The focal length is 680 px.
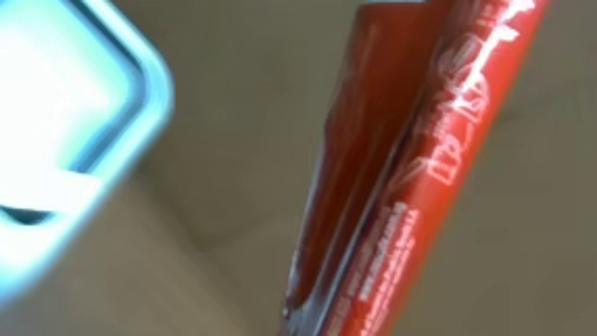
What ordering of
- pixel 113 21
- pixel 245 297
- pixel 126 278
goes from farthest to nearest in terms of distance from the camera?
1. pixel 245 297
2. pixel 126 278
3. pixel 113 21

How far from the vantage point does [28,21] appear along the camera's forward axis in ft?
0.840

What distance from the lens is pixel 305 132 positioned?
1.104ft

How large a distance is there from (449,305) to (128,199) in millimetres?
180

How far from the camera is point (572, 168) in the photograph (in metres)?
0.288

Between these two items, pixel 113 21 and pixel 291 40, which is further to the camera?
pixel 291 40

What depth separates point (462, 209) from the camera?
1.051 feet

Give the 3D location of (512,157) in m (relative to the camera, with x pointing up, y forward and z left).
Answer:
(0.004, 0.298, -0.094)

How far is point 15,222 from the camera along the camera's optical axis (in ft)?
0.798

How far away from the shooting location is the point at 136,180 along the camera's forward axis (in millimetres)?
372

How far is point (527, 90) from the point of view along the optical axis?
282 millimetres

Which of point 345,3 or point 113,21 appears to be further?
point 345,3

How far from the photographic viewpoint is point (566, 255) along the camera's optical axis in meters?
0.308

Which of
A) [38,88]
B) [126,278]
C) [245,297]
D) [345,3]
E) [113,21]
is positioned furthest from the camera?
[245,297]

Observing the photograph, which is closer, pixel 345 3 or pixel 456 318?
pixel 345 3

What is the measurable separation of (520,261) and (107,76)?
20.4cm

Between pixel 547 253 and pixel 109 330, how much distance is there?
21.3cm

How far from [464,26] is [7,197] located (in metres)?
0.201

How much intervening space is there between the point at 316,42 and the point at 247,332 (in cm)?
17.8

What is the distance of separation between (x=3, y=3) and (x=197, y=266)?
182mm

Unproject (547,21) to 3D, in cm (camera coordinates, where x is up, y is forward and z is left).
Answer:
(5.6, 26.6, -9.7)

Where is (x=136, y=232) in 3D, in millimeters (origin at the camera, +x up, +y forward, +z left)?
(-35, 359, 86)

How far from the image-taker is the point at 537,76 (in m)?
0.277
